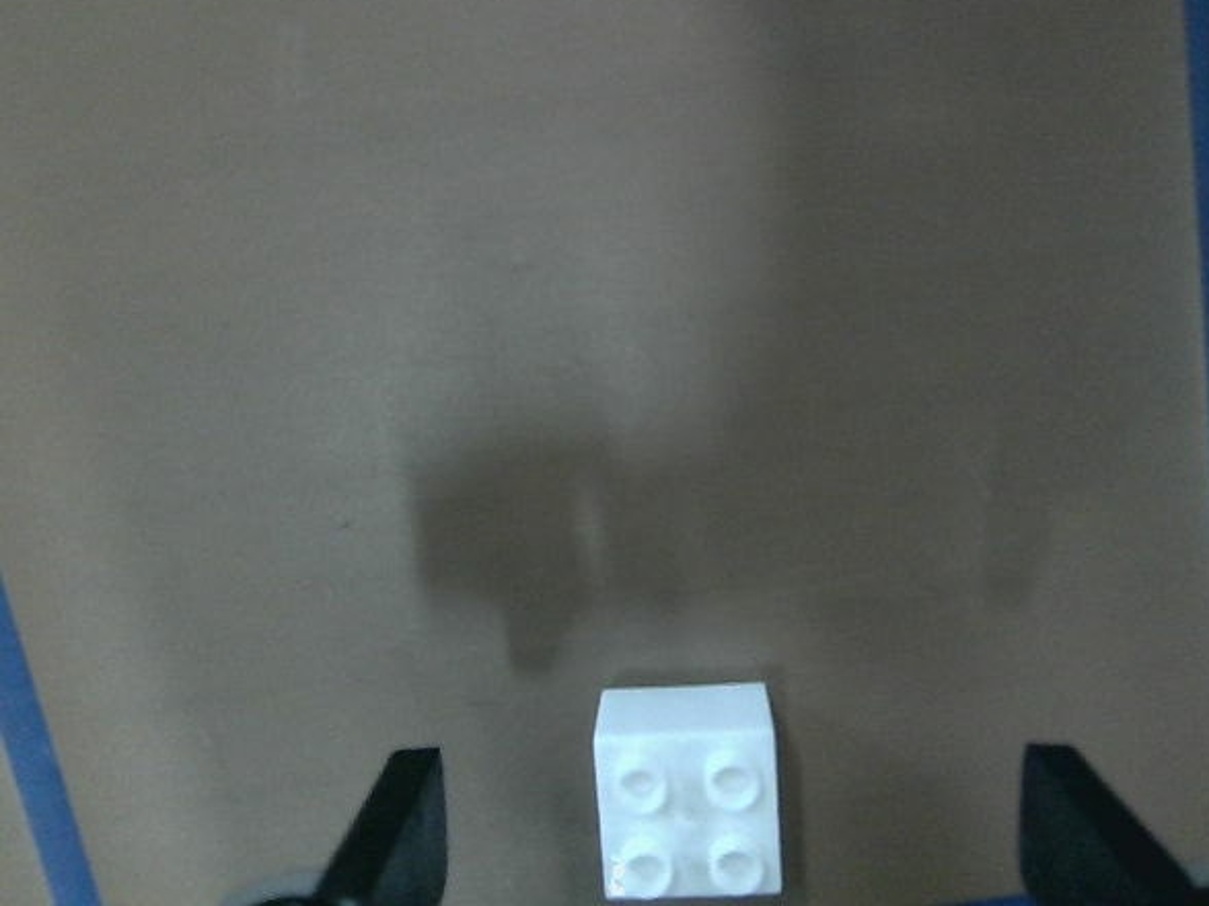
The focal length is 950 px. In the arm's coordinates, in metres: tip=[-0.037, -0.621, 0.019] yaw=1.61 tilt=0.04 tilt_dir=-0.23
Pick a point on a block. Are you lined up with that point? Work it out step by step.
Block: at (687, 789)
Where the gripper would land: (733, 721)
Offset right in the image: about -0.008 m
Offset up in the image: about -0.012 m
Image right, in the arm's axes = (cos(yaw), sin(yaw)) = (cos(1.61), sin(1.61)) = (-0.039, 0.999)
Image up, in the arm's axes = (-sin(yaw), cos(yaw)) = (-0.999, -0.039)
Move = offset right * image right + offset up * image up = -0.008 * (-0.039, 0.999) + (-0.012) * (-0.999, -0.039) = (0.012, -0.008) m
Target = tip + move = (-0.037, -0.621) + (0.012, -0.008) = (-0.025, -0.629) m
Distance to move = sqrt(0.012^2 + (-0.008)^2) = 0.014 m
Lined up (within 0.02 m)? 0.014 < 0.02, so yes
